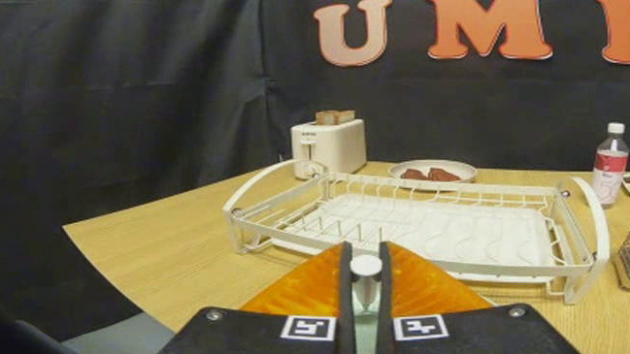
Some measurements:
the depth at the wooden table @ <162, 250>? 422 mm
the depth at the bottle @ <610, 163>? 354 mm
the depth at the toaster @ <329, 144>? 718 mm
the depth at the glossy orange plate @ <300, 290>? 100 mm
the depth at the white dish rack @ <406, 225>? 455 mm
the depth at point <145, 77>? 806 mm
